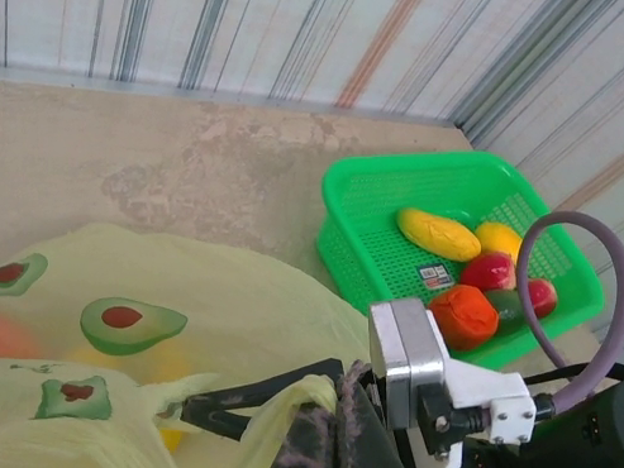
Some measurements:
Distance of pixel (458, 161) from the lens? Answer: 66 cm
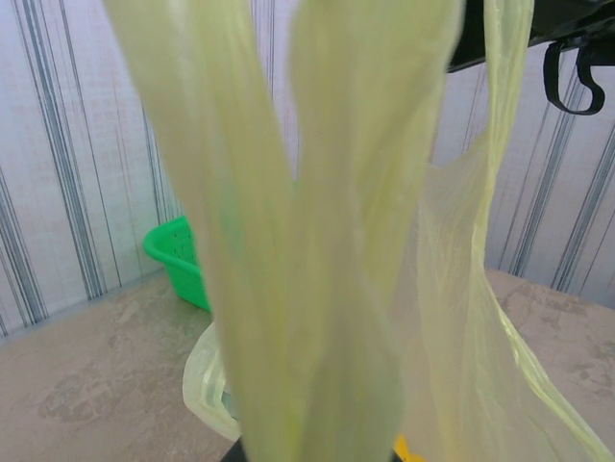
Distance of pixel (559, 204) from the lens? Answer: 65 cm
